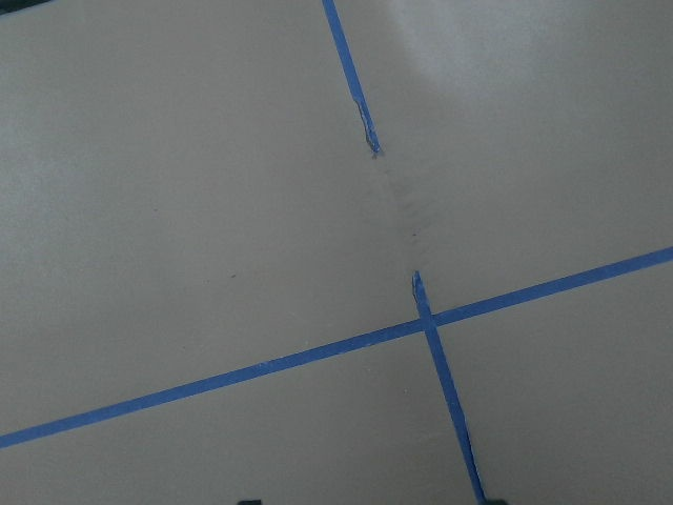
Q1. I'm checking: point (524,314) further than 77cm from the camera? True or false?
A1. false

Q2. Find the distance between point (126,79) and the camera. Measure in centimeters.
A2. 45.9cm

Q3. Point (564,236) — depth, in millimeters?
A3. 388mm

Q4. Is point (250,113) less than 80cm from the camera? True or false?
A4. true

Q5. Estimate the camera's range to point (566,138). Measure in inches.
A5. 15.8in

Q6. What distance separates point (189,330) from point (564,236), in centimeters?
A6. 31.4cm

